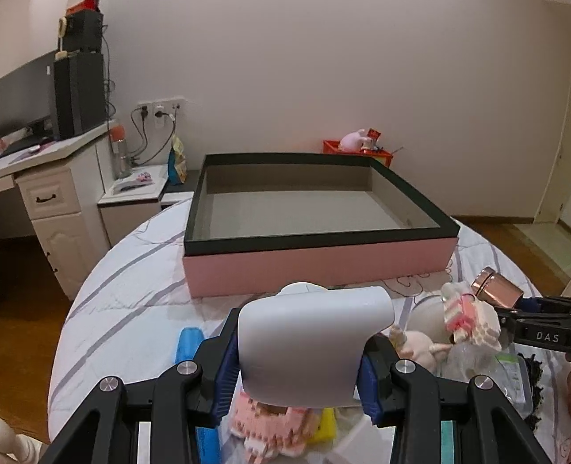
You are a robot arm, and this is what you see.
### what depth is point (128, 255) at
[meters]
~0.262 metres.

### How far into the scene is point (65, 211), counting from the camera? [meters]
~0.784 metres.

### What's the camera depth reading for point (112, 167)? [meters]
~1.091 metres.

